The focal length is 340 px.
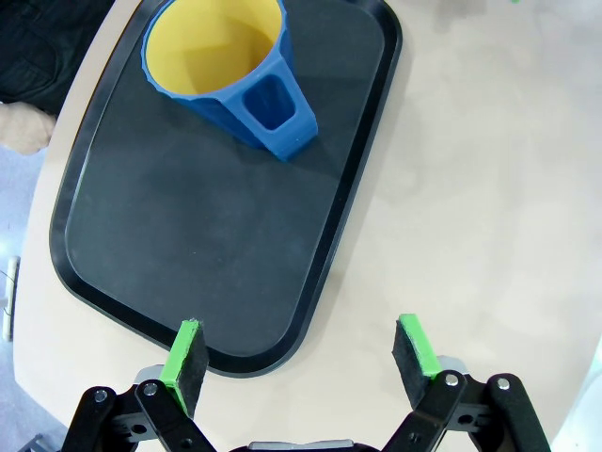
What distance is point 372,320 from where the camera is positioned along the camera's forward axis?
0.248 m

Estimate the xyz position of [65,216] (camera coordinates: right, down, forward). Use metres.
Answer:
(-0.233, -0.016, 0.283)

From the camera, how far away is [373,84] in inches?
9.83

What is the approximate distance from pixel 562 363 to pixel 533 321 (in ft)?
0.193

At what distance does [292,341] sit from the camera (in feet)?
0.794

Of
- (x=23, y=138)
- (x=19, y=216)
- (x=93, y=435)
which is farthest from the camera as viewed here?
(x=19, y=216)

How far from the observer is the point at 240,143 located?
263 mm

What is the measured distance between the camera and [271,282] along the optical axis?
255mm

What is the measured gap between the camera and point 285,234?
0.255 m

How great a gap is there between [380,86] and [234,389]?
0.272 m

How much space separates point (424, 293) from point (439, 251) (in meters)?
0.033

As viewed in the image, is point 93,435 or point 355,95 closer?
point 93,435

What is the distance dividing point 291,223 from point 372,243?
0.207 feet

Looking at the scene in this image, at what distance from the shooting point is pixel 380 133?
9.90 inches

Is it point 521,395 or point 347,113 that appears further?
point 347,113

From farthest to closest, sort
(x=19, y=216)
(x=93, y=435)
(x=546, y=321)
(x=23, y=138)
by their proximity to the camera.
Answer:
(x=19, y=216), (x=23, y=138), (x=546, y=321), (x=93, y=435)

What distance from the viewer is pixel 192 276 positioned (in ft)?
0.866

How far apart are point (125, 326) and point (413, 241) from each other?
9.72 inches

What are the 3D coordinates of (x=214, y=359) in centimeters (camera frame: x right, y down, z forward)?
(-6.8, 10.2, 25.4)

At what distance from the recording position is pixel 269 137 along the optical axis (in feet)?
0.645

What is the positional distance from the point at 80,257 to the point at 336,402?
26.8 centimetres

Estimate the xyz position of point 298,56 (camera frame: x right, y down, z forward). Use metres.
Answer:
(-0.001, -0.147, 0.259)

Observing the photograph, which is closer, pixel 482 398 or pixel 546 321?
pixel 482 398
